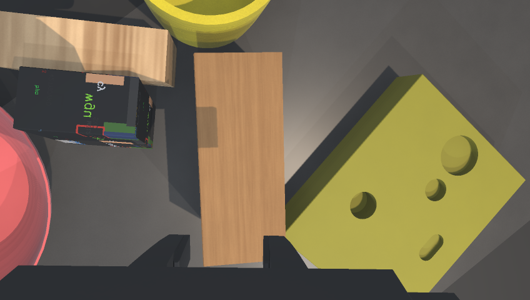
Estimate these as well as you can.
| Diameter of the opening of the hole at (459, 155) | 3 centimetres |
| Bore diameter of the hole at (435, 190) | 2 centimetres |
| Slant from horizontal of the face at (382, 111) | 90 degrees |
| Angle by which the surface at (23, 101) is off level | 11 degrees |
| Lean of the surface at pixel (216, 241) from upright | 90 degrees |
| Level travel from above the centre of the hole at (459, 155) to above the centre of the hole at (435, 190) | 3 centimetres |
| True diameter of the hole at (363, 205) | 2 centimetres |
